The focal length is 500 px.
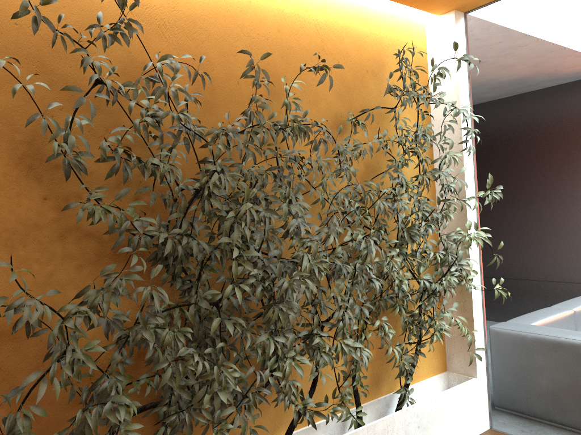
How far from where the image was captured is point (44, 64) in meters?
2.13

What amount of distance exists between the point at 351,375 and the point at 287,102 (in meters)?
1.53

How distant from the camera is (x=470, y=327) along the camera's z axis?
140 inches

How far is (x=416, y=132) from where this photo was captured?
3.19 meters

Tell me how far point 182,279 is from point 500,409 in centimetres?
295

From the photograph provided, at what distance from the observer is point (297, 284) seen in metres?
2.25

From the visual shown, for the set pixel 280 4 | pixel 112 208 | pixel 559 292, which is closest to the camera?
pixel 112 208

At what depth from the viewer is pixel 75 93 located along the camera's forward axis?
2204 mm

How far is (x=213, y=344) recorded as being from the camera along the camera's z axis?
7.85 feet

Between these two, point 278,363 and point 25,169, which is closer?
point 25,169

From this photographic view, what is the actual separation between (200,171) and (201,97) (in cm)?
49

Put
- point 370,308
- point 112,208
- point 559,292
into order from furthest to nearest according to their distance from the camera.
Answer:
point 559,292
point 370,308
point 112,208

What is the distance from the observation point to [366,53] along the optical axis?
3.34 m

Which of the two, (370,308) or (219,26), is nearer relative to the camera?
(219,26)

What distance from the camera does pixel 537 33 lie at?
4250 mm

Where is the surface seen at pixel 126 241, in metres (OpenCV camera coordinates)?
(-0.76, 0.11, 2.32)

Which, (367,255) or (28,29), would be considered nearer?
(28,29)

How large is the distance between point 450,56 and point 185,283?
8.24 feet

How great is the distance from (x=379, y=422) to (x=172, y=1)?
2562 millimetres

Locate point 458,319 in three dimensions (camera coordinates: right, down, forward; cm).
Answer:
(110, 67, 330)

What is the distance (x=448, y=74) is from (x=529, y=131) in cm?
336

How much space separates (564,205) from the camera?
19.9 ft

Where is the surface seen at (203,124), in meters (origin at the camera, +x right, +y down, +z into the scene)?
(-0.45, -0.48, 2.58)
